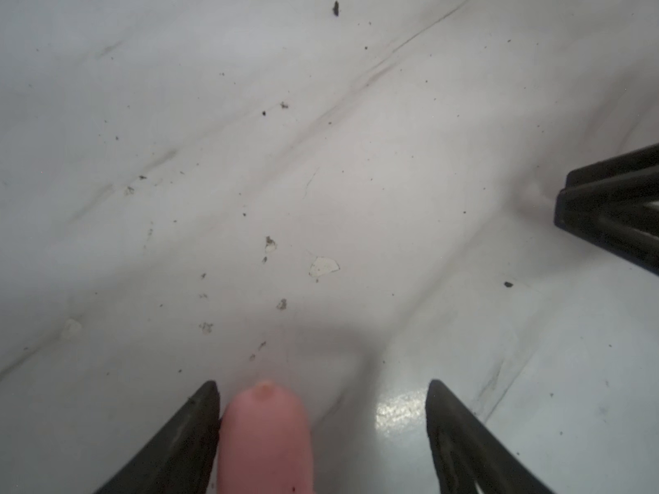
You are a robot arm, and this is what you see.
Prompt: Depth of point (397, 28) from the viewer?
Response: About 15.0 cm from the camera.

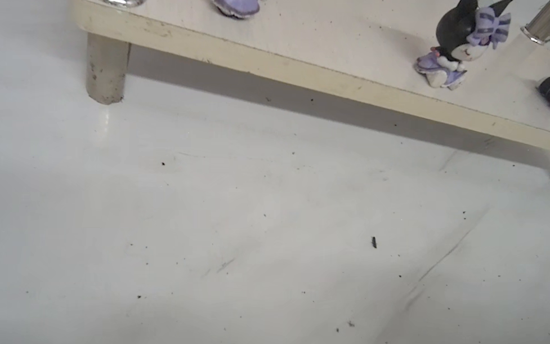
Prompt: Depth of point (377, 67) from the viewer?
Response: About 26.3 cm from the camera.

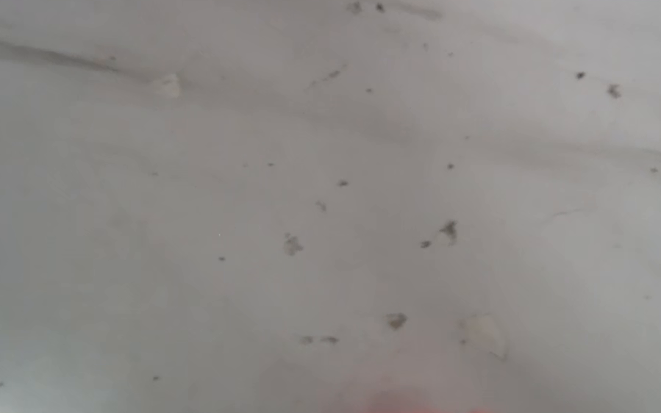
Prompt: Depth of point (4, 112) from the viewer?
Response: About 10.8 cm from the camera.

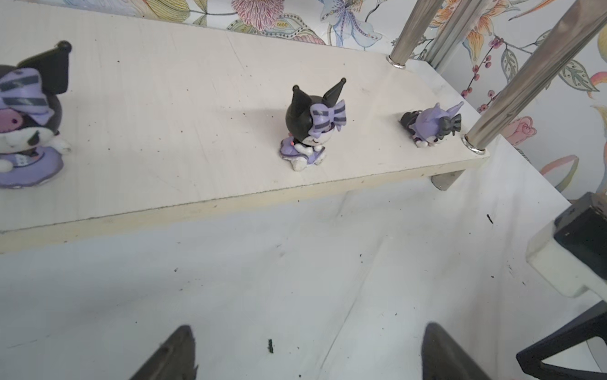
Prompt: Depth of point (175, 318) from the viewer?
Response: About 20.4 cm from the camera.

